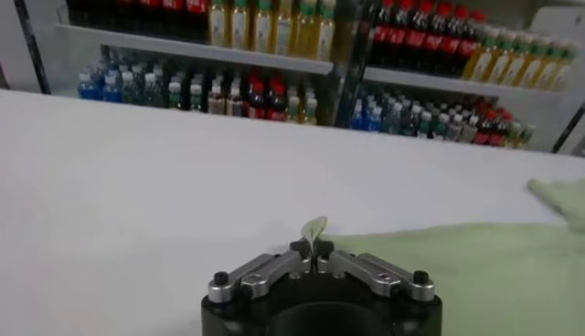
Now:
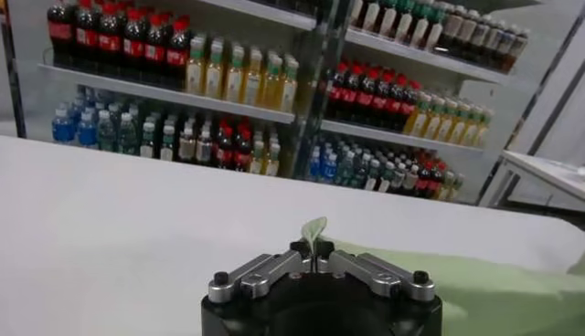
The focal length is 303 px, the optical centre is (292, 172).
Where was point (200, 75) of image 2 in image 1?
[225, 23]
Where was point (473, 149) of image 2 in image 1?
[549, 93]
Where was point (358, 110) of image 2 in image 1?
[408, 53]
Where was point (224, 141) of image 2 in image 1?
[255, 98]
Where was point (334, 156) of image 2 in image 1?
[378, 110]
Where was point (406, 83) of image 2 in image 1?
[467, 16]
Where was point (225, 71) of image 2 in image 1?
[252, 16]
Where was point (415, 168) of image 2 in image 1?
[474, 120]
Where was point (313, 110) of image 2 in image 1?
[355, 57]
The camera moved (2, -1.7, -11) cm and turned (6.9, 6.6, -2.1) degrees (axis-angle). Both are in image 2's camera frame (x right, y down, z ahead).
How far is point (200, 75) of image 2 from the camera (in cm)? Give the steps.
In image 1: (225, 23)
Lens distortion: small
Without the rotation = (225, 23) rotated by (-6.9, -6.6, 2.1) degrees = (197, 59)
Disparity in y = 59 - 75 = -16 px
Pixels from centre = 59 - 172 = -113 px
Depth = (focal length · move down - pixels from centre · move ahead) / disparity = (303 · (-1.7) - (-113) · (-11)) / (-16) = (-515.1 - 1243) / (-16) = -1758.1 / (-16) = 109.9 cm
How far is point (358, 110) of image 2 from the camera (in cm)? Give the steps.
In image 1: (408, 53)
Lens distortion: small
Without the rotation = (408, 53) rotated by (-6.9, -6.6, 2.1) degrees = (369, 100)
Disparity in x = 369 - 358 = 11 px
Pixels from centre = 369 - 292 = 77 px
Depth = (focal length · move right - pixels from centre · move ahead) / disparity = (303 · 2 - 77 · (-11)) / 11 = (606 - (-847)) / 11 = 1453 / 11 = 132.1 cm
